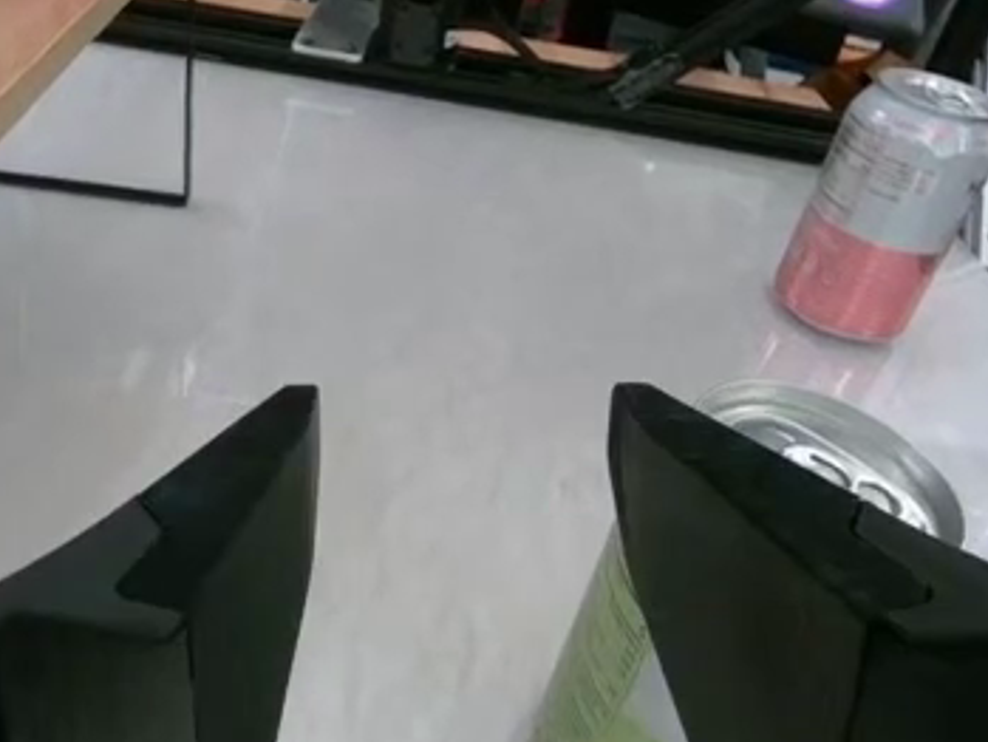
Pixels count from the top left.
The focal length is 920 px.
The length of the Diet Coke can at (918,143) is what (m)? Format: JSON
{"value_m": 0.13}
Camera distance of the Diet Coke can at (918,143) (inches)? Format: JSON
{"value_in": 15}
